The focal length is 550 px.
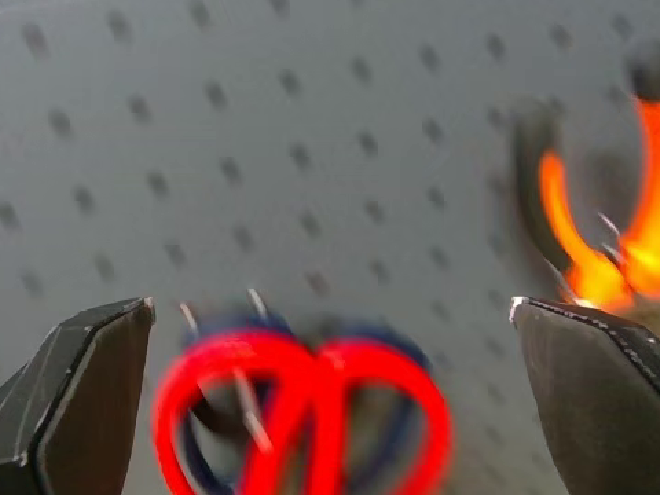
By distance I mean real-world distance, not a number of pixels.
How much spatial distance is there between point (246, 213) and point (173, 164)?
2.9cm

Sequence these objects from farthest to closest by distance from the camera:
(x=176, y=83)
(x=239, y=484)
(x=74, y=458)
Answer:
1. (x=239, y=484)
2. (x=176, y=83)
3. (x=74, y=458)

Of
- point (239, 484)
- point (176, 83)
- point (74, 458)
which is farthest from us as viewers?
point (239, 484)

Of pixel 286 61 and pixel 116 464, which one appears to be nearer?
pixel 116 464

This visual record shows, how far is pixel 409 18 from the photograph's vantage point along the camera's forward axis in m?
0.175

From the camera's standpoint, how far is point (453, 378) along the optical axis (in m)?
0.228

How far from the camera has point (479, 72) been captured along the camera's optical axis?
0.185 m

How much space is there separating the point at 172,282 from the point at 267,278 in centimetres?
3.3

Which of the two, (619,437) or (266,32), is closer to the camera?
(619,437)

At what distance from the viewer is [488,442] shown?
248 millimetres

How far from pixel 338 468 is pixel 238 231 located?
0.277ft

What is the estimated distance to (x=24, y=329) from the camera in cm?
17.6

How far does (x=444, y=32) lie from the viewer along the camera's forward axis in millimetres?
178

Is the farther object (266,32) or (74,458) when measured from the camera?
(266,32)

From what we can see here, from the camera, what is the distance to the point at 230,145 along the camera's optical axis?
0.172 meters

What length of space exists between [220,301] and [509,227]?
11.0 cm

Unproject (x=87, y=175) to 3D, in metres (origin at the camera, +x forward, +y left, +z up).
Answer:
(0.165, 0.076, 0.023)

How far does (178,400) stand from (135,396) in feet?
0.233

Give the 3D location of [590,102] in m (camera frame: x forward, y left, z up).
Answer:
(0.197, -0.091, 0.051)

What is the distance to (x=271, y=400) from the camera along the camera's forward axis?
0.549ft

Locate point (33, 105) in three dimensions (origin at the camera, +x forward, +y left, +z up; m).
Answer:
(0.155, 0.088, 0.042)

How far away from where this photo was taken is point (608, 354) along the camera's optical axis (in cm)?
8.1

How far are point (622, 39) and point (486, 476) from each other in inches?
7.57
